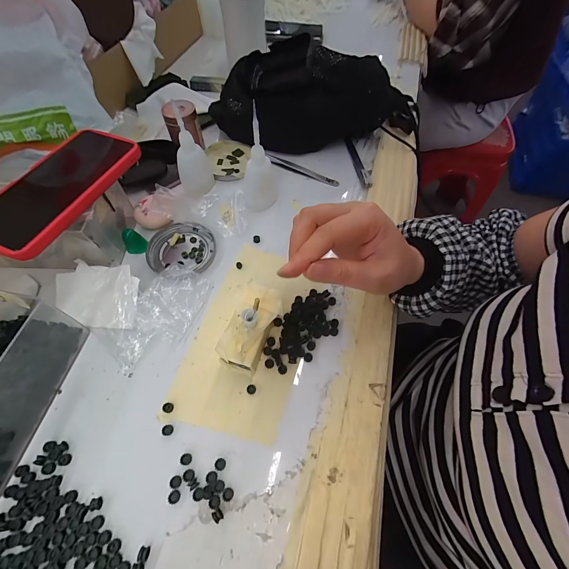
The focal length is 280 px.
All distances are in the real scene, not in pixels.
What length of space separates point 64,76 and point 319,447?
52.1 cm

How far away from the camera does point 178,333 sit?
0.282 meters

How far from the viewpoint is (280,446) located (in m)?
0.240

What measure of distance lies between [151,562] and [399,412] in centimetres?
28.3

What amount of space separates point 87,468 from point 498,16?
1.006 meters

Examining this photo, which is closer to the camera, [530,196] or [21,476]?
[21,476]

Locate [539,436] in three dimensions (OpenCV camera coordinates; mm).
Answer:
(159, 95, 172)

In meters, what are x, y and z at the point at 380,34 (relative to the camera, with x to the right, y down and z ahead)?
(0.243, -0.634, 0.701)

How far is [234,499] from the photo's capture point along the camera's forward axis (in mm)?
222

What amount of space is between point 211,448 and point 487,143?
4.046 ft

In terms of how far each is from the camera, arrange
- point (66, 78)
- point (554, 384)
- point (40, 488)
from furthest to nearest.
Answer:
point (66, 78) → point (40, 488) → point (554, 384)

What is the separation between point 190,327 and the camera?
28.9 centimetres

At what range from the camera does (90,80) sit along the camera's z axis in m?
0.381

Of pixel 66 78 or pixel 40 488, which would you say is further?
pixel 66 78

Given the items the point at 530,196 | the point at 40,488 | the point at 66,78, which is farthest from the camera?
the point at 530,196

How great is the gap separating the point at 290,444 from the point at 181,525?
3.94 inches

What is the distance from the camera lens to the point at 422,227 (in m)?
0.277

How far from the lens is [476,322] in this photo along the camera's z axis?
25.5 cm

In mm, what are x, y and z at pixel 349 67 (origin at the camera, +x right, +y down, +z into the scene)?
(82, -274, 350)

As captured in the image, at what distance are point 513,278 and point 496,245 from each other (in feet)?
0.138

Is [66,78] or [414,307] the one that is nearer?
[414,307]

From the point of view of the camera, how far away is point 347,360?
275 millimetres

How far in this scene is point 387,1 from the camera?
2.349 feet
